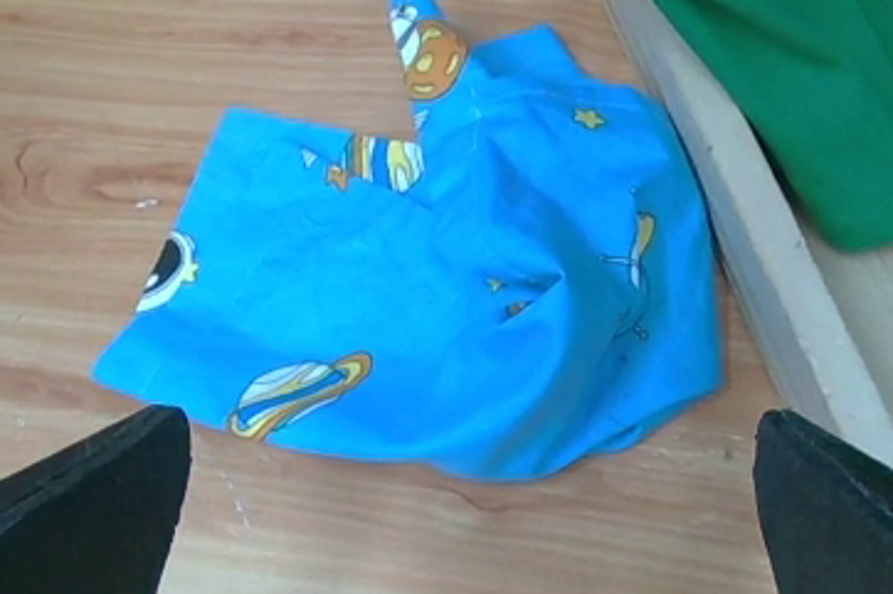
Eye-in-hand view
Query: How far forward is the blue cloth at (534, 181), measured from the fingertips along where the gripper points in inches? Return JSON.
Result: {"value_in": 6.5}
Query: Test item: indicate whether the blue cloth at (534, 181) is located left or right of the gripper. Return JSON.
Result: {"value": "right"}
